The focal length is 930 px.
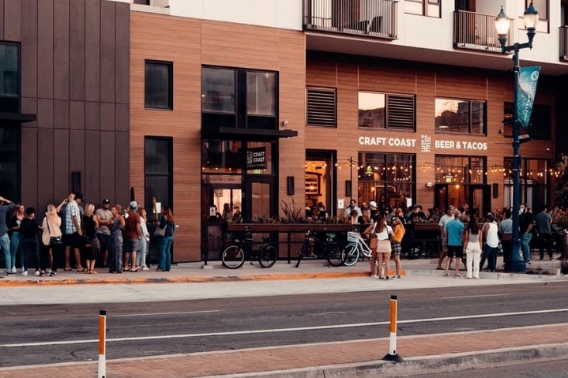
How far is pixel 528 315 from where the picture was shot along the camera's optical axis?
16.0m

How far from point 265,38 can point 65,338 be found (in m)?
17.8

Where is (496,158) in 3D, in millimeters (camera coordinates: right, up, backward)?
(8515, 1235, -37236)

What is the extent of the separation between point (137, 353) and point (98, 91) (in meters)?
15.4

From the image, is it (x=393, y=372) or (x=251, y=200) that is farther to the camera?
(x=251, y=200)

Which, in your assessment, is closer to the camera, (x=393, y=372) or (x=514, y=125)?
(x=393, y=372)

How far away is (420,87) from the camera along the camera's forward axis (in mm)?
35239

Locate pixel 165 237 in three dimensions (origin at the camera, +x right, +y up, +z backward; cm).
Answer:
(-314, -130, -2482)

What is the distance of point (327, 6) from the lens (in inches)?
1211

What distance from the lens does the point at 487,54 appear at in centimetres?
3357

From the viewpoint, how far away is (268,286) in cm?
2262

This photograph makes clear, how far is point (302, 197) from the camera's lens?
98.6ft

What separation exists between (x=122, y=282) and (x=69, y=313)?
245 inches

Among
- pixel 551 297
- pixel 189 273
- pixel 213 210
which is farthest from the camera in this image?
pixel 213 210

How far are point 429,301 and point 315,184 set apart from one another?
14709mm

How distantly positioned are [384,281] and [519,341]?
12.4m

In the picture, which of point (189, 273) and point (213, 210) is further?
point (213, 210)

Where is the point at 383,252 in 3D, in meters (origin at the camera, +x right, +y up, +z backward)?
(2.60, -1.65, -24.33)

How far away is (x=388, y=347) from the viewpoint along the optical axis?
11.4 m

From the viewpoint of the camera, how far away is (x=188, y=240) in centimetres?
2793

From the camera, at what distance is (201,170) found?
28417 millimetres

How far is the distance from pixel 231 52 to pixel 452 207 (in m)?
8.19

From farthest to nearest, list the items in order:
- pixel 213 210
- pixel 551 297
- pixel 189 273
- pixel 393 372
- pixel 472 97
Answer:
pixel 472 97, pixel 213 210, pixel 189 273, pixel 551 297, pixel 393 372
